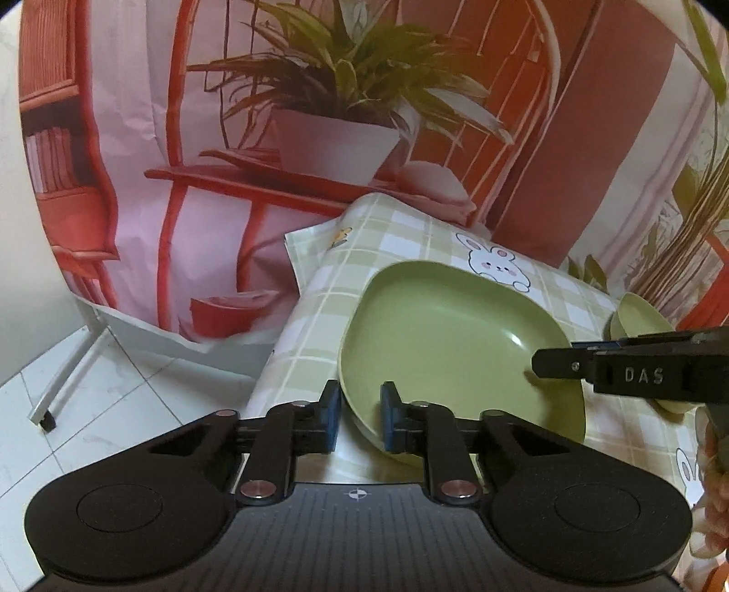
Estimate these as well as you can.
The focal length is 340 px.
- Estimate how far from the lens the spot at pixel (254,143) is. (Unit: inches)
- Roughly 14.0 in.
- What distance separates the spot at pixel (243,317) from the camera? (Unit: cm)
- Roughly 45.2 cm.
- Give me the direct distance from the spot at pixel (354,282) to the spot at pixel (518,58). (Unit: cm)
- Roughly 27.6 cm.
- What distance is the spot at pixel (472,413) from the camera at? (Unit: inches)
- Roughly 6.8 in.
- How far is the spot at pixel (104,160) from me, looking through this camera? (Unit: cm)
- Roughly 34.3 cm.
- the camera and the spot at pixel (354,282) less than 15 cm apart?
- No.
